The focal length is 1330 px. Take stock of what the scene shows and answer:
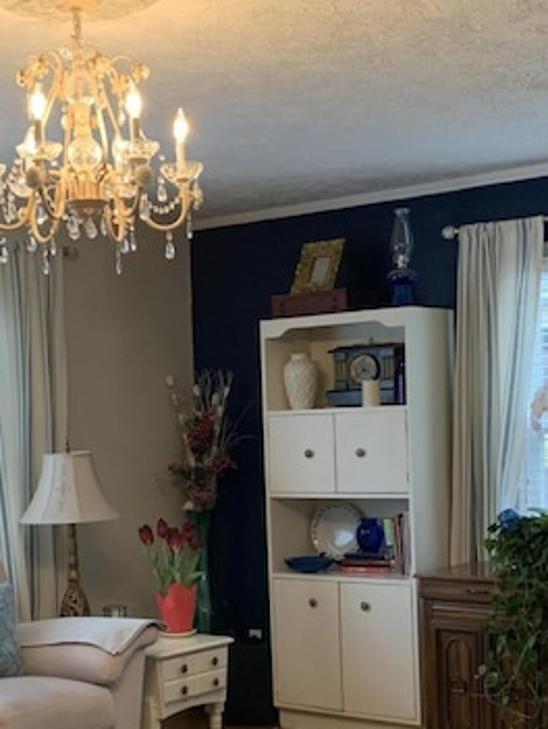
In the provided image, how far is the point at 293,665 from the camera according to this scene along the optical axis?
6.08 metres

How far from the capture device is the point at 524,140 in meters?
5.26

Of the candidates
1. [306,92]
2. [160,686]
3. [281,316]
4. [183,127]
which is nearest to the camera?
[183,127]

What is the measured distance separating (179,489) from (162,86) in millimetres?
2993

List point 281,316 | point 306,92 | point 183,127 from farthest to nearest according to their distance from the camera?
point 281,316, point 306,92, point 183,127

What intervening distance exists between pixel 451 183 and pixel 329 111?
1.57m

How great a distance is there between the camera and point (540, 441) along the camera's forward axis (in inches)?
230

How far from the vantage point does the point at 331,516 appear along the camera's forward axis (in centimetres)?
635

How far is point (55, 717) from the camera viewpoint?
457cm

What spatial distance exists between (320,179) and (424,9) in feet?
7.88

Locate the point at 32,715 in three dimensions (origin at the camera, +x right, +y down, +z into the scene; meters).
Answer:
(-0.84, 1.21, 4.49)

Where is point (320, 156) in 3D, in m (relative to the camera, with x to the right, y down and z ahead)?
(0.18, -0.81, 5.42)

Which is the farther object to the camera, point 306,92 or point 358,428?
point 358,428

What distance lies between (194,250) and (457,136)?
2.17 metres

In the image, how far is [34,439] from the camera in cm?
582

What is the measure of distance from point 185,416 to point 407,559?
148cm

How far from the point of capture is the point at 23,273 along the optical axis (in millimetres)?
5882

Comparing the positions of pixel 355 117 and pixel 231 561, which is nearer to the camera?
pixel 355 117

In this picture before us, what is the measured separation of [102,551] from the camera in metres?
6.32

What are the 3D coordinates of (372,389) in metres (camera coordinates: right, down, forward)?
(0.44, 0.12, 5.99)

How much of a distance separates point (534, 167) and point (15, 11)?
305cm

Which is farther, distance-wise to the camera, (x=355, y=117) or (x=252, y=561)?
(x=252, y=561)

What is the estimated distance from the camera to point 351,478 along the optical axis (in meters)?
5.97
